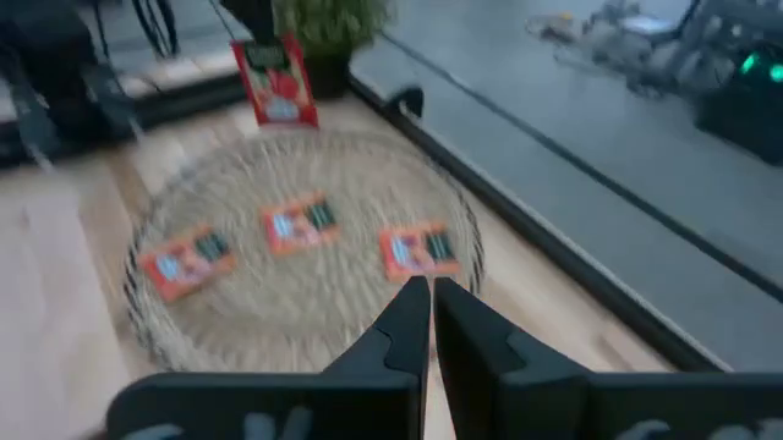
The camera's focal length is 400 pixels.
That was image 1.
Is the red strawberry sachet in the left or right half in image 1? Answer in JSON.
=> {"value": "left"}
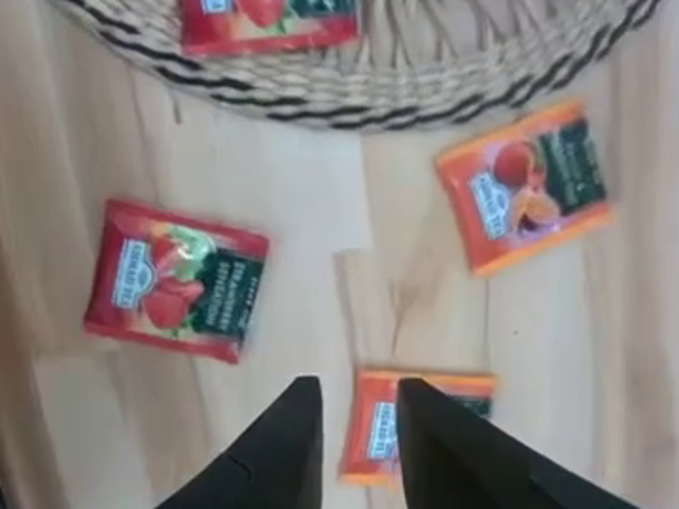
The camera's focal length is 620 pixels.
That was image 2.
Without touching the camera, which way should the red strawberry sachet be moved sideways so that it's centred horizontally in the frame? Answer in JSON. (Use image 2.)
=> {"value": "right"}
